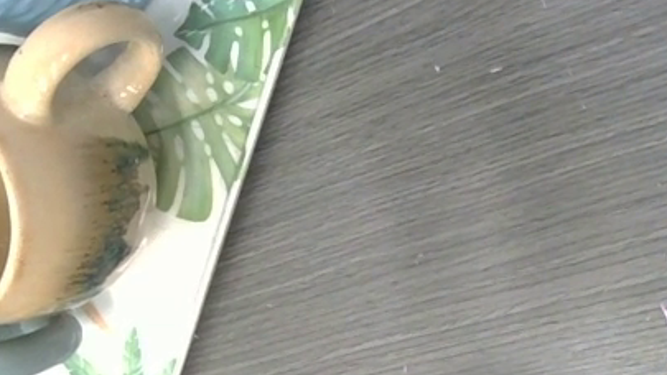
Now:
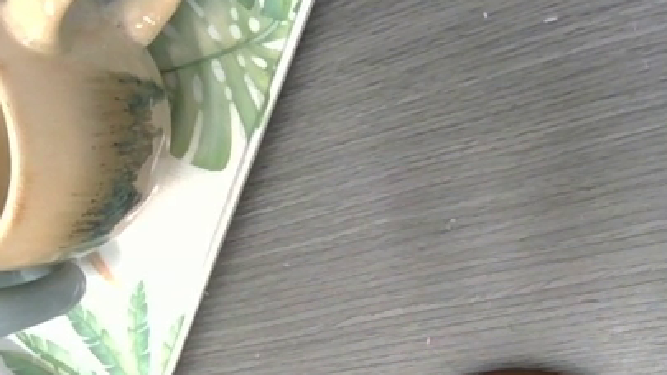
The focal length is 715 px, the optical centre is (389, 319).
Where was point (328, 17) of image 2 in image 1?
[296, 77]
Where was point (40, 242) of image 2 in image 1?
[38, 295]
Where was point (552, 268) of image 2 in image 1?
[514, 294]
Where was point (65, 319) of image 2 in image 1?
[63, 368]
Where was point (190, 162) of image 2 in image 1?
[175, 214]
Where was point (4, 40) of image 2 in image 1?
[2, 115]
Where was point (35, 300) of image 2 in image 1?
[34, 350]
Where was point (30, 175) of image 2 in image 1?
[29, 234]
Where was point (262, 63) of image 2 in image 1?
[238, 121]
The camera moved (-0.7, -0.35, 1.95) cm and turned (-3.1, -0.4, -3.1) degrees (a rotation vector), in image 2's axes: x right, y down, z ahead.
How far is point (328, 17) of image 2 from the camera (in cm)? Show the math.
In image 1: (296, 77)
Lens distortion: small
Without the rotation = (296, 77) rotated by (3.1, 0.4, 3.1) degrees = (314, 29)
Parallax in x = 314 - 328 = -14 px
Pixels from centre = 314 - 389 = -75 px
Depth = (focal length * move right - pixels from centre * move ahead) / parallax = (715 * (-0.7) - (-75) * 1.95) / (-14) = (-500.5 - (-146.25)) / (-14) = -354.25 / (-14) = 25.3 cm
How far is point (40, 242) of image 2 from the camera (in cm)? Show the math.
In image 1: (38, 295)
Lens distortion: small
Without the rotation = (38, 295) rotated by (3.1, 0.4, 3.1) degrees = (46, 237)
Parallax in x = 46 - 40 = 6 px, too small to triangulate
Depth ~ 22.7 cm
